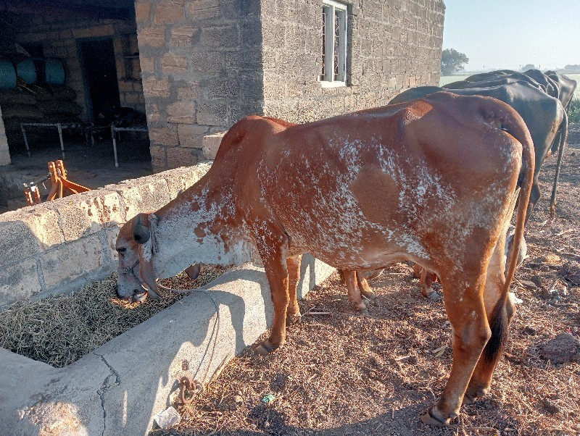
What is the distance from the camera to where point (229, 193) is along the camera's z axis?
135 inches

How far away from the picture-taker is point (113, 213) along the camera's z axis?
3.95 meters

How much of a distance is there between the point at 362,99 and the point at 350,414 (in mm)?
6708

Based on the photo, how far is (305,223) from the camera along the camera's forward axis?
115 inches

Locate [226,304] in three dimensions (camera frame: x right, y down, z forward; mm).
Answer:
(-471, 644, 3285)

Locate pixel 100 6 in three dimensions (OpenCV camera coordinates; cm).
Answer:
(-384, -430, 896)

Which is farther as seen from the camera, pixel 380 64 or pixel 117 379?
pixel 380 64

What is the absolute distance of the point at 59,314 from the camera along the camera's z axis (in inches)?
132

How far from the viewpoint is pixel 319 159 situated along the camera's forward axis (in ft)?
8.95

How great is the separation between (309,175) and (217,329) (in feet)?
4.30

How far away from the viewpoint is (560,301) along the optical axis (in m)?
4.16

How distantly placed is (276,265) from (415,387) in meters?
1.28

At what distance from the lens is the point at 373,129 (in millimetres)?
2527

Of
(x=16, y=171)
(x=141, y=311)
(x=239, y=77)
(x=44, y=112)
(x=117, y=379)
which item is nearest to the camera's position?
(x=117, y=379)

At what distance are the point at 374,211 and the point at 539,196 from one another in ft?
9.67

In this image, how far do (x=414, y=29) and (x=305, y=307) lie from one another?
27.6 feet

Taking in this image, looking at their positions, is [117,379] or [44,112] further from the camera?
[44,112]

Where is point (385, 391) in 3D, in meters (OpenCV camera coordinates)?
(0.65, 1.19, 3.02)

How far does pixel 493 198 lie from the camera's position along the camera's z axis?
2.30m

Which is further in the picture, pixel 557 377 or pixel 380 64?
pixel 380 64

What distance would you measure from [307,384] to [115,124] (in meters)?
7.89

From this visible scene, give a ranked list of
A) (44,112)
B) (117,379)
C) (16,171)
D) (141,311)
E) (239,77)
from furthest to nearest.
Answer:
(44,112) > (16,171) > (239,77) > (141,311) > (117,379)

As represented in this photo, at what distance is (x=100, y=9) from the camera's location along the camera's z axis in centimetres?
918
